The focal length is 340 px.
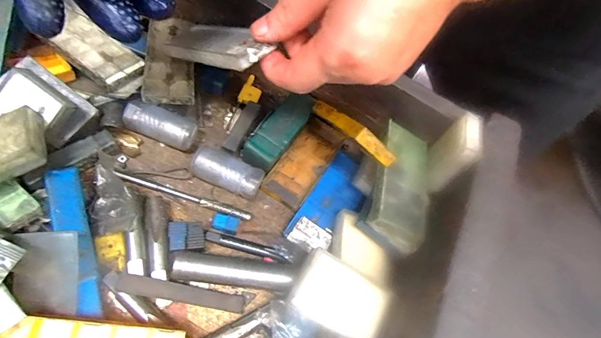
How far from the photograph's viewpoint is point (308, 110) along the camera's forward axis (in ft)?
1.007

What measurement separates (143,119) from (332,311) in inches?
8.00

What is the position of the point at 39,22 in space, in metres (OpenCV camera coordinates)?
(-0.130, -0.073, 0.171)

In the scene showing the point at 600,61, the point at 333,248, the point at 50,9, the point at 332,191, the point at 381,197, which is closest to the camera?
the point at 50,9

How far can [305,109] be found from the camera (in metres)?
0.306

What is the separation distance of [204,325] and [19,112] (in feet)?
0.595

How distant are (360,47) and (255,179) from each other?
13.0 cm

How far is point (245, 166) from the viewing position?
0.273 meters

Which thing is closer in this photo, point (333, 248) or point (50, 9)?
point (50, 9)

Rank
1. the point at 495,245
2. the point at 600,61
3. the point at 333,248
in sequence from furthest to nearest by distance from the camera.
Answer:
the point at 600,61 → the point at 333,248 → the point at 495,245

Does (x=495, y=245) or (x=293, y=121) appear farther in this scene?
(x=293, y=121)

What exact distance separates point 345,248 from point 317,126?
13.0 centimetres

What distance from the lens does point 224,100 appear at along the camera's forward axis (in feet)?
1.059

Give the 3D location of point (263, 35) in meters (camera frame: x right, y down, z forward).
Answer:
(-0.025, -0.089, 0.229)

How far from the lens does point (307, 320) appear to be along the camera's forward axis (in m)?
0.222

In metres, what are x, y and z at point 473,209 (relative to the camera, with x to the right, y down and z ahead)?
(0.106, 0.025, 0.211)

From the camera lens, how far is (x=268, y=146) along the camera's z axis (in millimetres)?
285

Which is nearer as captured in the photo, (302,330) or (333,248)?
(302,330)

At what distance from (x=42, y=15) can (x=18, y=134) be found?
0.079m

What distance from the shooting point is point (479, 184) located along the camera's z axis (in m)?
0.220

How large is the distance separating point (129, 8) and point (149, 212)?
0.136 m

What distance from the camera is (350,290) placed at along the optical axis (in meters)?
0.222

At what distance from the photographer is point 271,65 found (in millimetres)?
236
